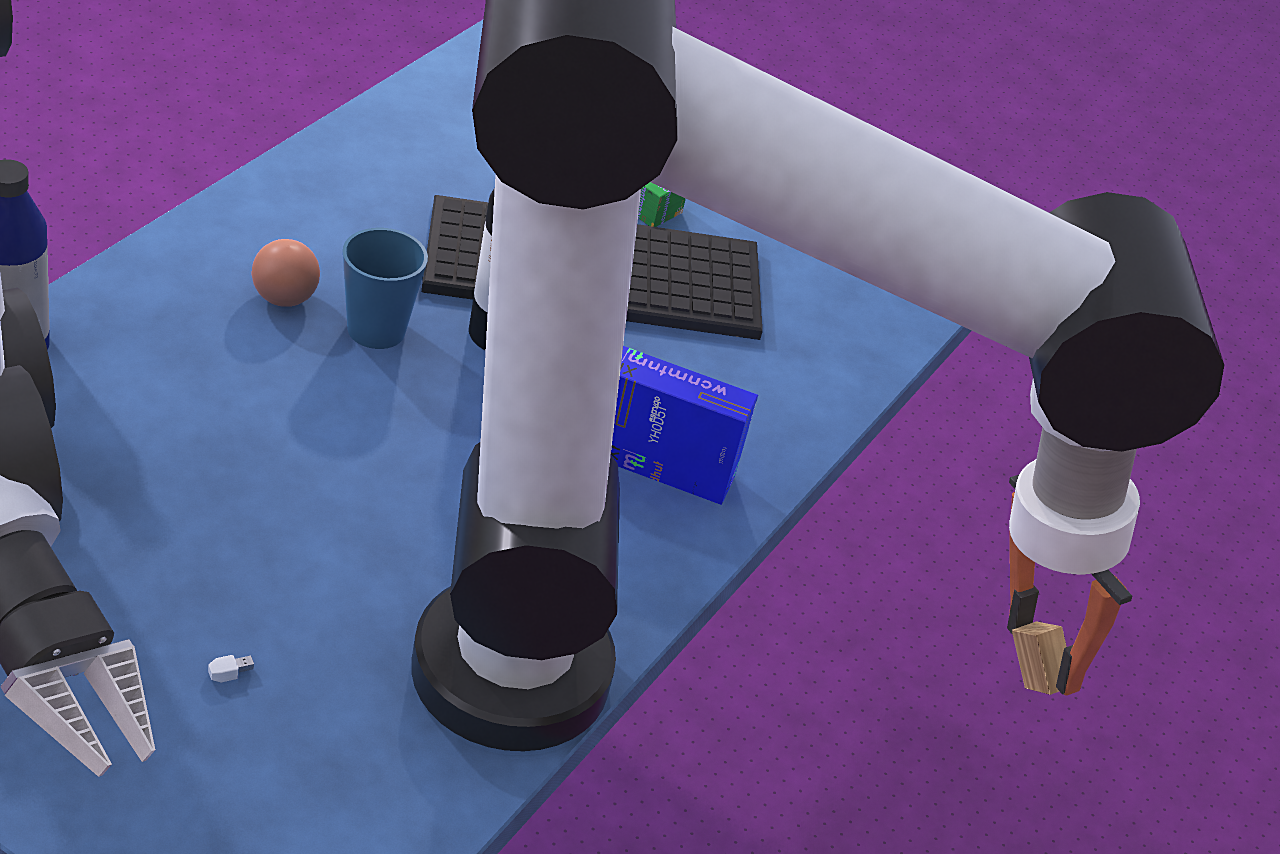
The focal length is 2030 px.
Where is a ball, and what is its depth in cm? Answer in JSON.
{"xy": [285, 272], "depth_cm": 167.6}
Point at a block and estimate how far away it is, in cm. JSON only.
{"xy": [1040, 655], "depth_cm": 142.4}
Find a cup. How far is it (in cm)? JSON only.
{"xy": [381, 284], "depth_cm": 163.8}
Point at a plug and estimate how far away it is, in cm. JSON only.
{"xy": [229, 667], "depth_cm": 140.6}
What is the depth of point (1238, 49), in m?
3.704
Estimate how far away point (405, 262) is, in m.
1.694
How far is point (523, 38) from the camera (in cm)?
104.7
